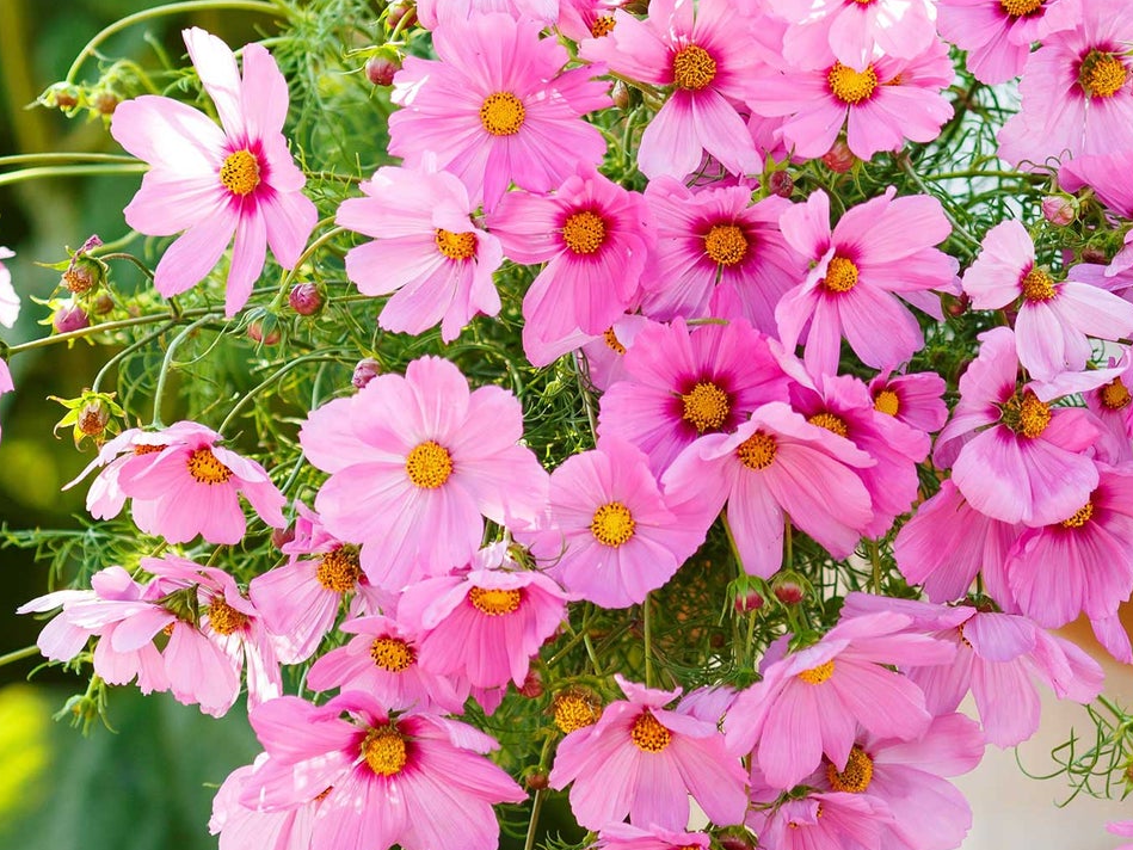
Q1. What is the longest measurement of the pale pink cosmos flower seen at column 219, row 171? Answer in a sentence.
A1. The object referred to as the pale pink cosmos flower seen at column 219, row 171 is roughly 7.7 cm long.

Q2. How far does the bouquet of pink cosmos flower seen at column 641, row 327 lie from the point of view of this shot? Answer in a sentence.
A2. The bouquet of pink cosmos flower seen at column 641, row 327 is at a depth of 72.3 cm.

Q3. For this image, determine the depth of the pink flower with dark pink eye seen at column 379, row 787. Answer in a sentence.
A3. The z-distance from the camera to the pink flower with dark pink eye seen at column 379, row 787 is 73.4 cm.

